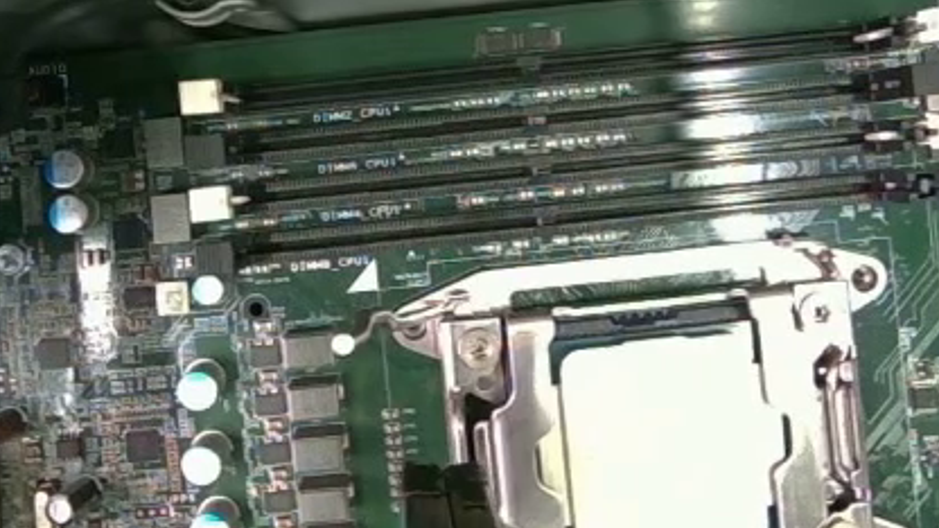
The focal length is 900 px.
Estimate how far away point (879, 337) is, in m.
0.18
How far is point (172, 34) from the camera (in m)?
0.18
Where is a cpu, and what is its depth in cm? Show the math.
Pixel: (667, 465)
Opposite edges: (567, 460), (779, 430)
Span in pixels = √((779 − 567)² + (460 − 430)²) = 214 px
Physical span ≈ 4.3 cm
Distance from the camera = focal length × physical span / span in pixels = 900 × 4.3 / 214 = 18.1 cm
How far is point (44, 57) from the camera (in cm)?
18.8
